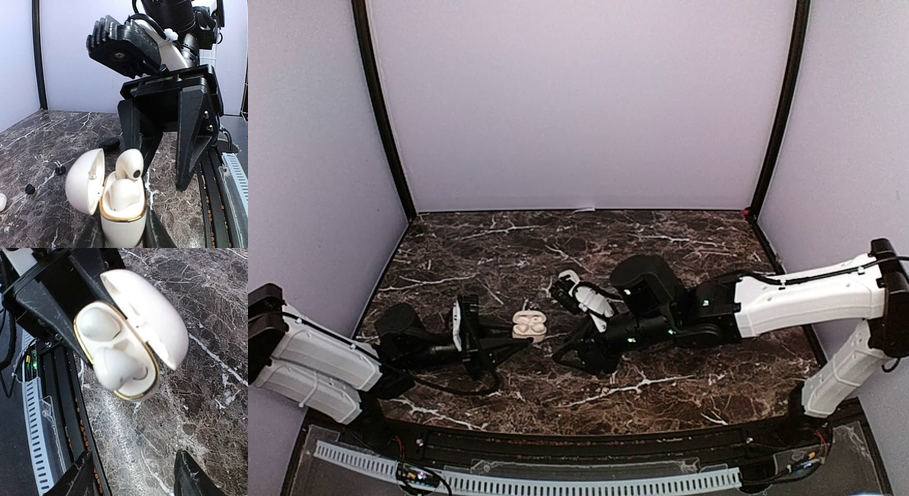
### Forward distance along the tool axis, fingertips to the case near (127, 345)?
17 mm

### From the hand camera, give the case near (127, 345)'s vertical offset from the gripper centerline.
Up 57 mm

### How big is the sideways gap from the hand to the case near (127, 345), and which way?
Left 3 mm

